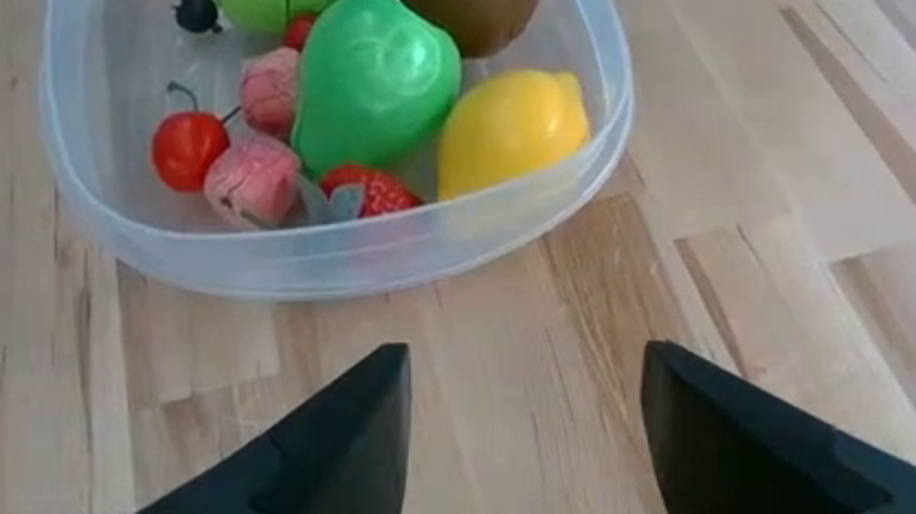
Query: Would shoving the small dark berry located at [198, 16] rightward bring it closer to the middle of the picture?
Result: yes
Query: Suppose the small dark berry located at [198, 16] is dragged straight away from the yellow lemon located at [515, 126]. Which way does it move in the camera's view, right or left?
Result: left
